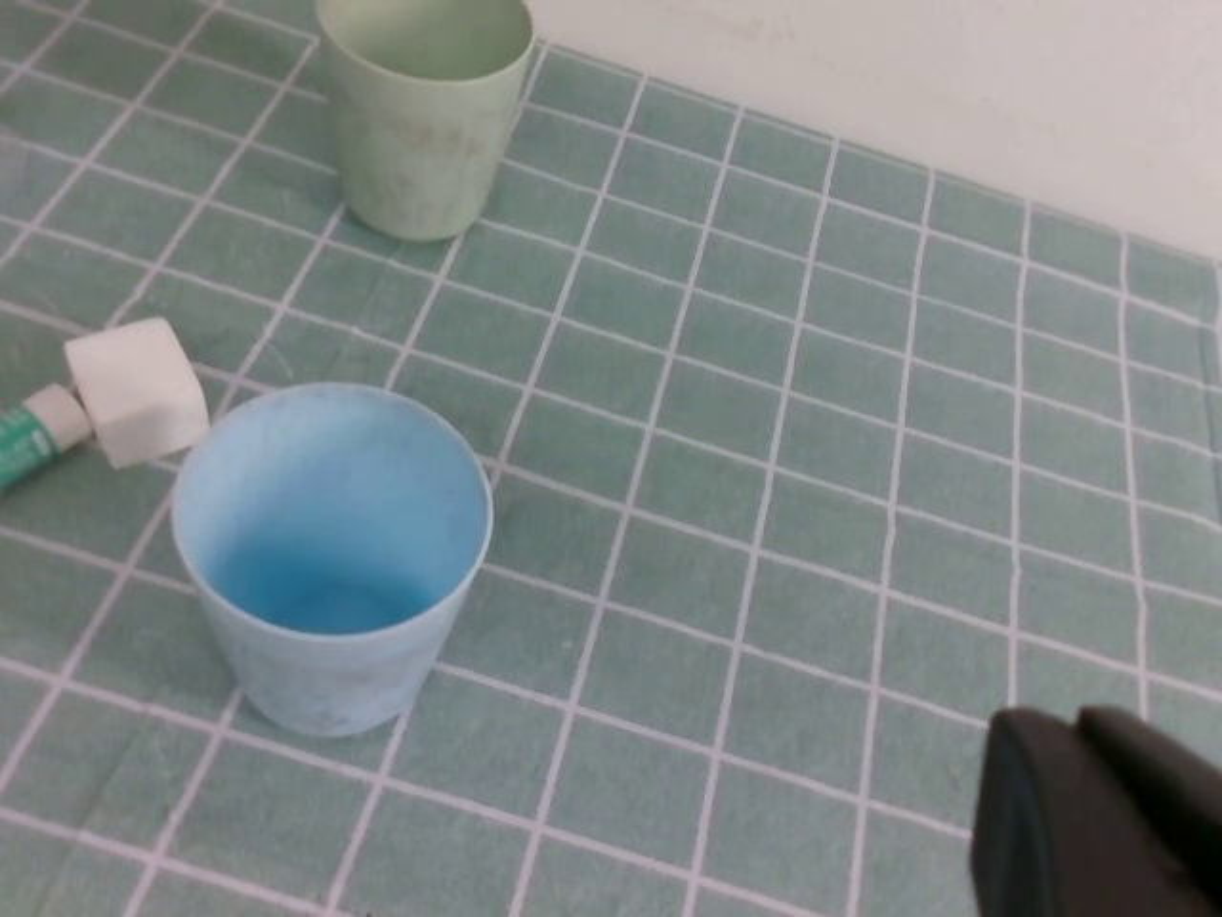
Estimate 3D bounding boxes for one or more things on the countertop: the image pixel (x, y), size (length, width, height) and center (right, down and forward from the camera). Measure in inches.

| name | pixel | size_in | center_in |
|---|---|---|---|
| light blue cup | [331, 537] | [3.0, 3.0, 3.5] | [-3.1, 1.5, 12.9] |

